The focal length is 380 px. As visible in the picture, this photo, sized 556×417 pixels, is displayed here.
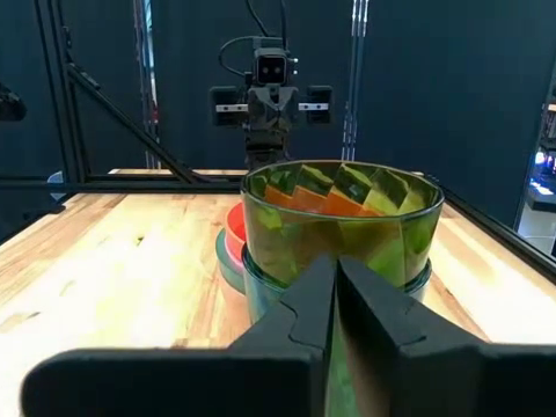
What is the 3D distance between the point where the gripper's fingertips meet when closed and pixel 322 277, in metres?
0.02

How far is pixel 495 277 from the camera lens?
18.03 inches

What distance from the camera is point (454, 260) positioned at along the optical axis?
0.50 m

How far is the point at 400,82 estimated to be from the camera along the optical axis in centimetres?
138.7

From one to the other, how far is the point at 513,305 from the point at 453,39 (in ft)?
4.12

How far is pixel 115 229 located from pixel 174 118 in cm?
90.1

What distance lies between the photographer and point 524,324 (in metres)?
0.37

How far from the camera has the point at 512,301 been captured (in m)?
0.41

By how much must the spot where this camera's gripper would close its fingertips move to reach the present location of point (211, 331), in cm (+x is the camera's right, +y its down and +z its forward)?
(-8.1, 9.9, 25.6)

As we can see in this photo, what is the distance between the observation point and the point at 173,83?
53.83 inches

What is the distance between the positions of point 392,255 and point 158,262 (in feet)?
1.36

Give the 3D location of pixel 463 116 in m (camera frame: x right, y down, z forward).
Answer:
(0.728, -0.360, 1.426)

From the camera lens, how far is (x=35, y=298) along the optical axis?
41.8 centimetres

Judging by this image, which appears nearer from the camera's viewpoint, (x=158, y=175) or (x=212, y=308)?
(x=212, y=308)

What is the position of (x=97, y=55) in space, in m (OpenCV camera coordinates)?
(-0.617, -0.527, 1.323)

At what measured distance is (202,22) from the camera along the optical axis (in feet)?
4.28

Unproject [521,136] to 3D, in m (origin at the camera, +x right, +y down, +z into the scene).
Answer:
(0.989, -0.294, 1.458)

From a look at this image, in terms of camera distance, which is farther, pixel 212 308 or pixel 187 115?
pixel 187 115

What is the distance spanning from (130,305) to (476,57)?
1.48m

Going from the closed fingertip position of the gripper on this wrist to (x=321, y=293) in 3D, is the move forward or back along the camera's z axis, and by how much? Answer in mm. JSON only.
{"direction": "back", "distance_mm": 31}

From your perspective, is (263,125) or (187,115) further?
(187,115)

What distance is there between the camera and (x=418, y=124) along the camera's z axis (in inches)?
56.44

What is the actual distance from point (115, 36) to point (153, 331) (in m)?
1.25

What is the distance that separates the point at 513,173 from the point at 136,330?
163.0 cm

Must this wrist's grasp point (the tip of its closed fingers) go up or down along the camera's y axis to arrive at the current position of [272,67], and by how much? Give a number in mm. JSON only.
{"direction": "up", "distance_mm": 231}

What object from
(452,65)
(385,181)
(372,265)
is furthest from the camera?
(452,65)

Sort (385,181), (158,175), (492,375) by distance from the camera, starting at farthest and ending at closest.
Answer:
(158,175)
(385,181)
(492,375)
